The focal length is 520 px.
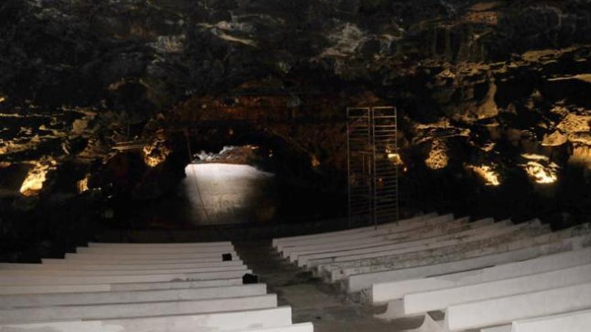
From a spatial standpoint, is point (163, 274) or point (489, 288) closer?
point (489, 288)

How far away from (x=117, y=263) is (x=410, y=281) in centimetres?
443

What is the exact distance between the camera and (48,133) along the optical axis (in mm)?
9289

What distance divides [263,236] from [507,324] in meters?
8.16

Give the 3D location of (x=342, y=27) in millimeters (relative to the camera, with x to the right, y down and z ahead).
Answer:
(727, -2166, 8164)

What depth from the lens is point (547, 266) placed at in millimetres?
6258

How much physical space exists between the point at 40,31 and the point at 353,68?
17.8ft

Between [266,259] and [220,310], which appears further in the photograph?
[266,259]

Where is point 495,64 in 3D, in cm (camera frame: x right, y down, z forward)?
(346, -176, 908)

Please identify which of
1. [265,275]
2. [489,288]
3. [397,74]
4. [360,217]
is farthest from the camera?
[360,217]

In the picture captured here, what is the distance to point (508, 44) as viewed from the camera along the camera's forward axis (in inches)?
329

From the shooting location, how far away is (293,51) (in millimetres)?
9125

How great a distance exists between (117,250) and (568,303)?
6.99 metres

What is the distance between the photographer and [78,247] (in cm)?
991

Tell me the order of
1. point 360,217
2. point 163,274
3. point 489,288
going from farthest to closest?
point 360,217 → point 163,274 → point 489,288

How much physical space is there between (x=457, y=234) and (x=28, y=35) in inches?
293

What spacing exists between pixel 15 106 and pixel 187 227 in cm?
546

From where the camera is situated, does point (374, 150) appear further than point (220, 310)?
Yes

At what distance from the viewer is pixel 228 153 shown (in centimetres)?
2573

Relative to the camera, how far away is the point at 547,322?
14.4ft

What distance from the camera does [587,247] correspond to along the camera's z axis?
666cm

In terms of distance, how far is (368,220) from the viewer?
13.2 m

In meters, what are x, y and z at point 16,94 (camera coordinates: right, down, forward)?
(-4.35, -1.12, 8.16)
